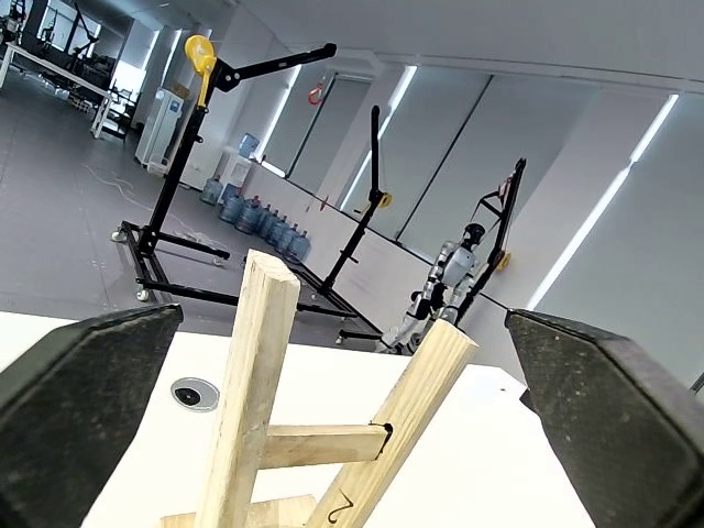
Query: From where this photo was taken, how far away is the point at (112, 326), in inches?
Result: 2.8 in
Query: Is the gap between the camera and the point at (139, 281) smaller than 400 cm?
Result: Yes
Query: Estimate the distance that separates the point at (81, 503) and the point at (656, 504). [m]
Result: 0.097 m
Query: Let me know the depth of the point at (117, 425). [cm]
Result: 7.2 cm
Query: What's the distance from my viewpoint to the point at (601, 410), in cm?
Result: 6.1 cm
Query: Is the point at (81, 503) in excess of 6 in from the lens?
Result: No
